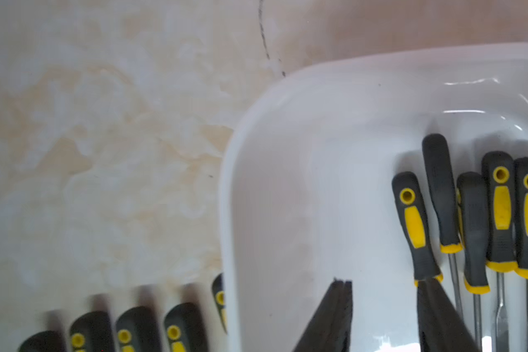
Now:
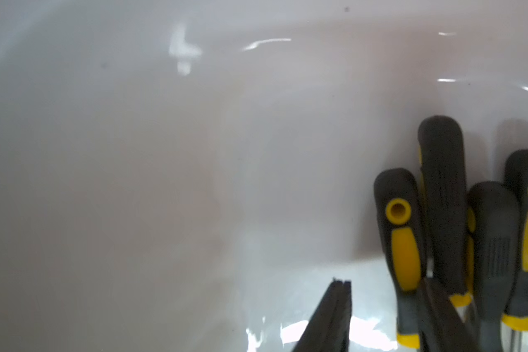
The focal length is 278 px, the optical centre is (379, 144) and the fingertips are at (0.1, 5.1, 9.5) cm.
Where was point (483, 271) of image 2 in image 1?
[471, 228]
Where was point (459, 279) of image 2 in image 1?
[455, 234]
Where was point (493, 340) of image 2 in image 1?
[482, 273]
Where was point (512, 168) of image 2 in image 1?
[484, 163]
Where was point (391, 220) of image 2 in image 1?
[403, 202]
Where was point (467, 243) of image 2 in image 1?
[457, 211]
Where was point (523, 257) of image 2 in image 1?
[495, 220]
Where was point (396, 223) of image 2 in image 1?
[407, 204]
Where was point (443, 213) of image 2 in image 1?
[437, 194]
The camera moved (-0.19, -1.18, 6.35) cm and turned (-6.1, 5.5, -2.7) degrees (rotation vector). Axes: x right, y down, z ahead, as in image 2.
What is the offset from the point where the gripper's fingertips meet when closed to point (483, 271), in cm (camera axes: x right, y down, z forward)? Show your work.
Match in image 1: (471, 228)
Lens distortion: small
Corrected for the turn = (471, 228) rotated by (6.1, -5.5, 2.7) degrees = (437, 198)
Shift in y = 198 − 271 = -73 px
Pixels from centre = 198 − 144 = 54 px
Depth = (focal length × move down − pixels from centre × move ahead) / shift = (278 × (-1.18) − 54 × 6.35) / (-73) = (-328.04 − 342.9) / (-73) = -670.94 / (-73) = 9.2 cm
Right of the camera ≈ 3.4 cm
Down from the camera ≈ 3.9 cm
Offset = (right, down, depth) − fingertips = (3.4, 3.9, 9.2) − (0.1, 5.1, 9.5) = (3.3, -1.2, -0.3) cm
Would the fingertips close on that exact spot? maybe
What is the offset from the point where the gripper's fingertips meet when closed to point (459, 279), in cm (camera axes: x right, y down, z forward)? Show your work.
Match in image 1: (455, 234)
Lens distortion: small
Corrected for the turn = (455, 234) rotated by (6.1, -5.5, 2.7) degrees = (422, 203)
Shift in y = 203 − 279 = -76 px
Pixels from centre = 203 − 144 = 59 px
Depth = (focal length × move down − pixels from centre × move ahead) / shift = (278 × (-1.18) − 59 × 6.35) / (-76) = (-328.04 − 374.65) / (-76) = -702.69 / (-76) = 9.2 cm
Right of the camera ≈ 2.6 cm
Down from the camera ≈ 4.2 cm
Offset = (right, down, depth) − fingertips = (2.6, 4.2, 9.2) − (0.1, 5.1, 9.5) = (2.5, -0.9, -0.3) cm
Would the fingertips close on that exact spot? maybe
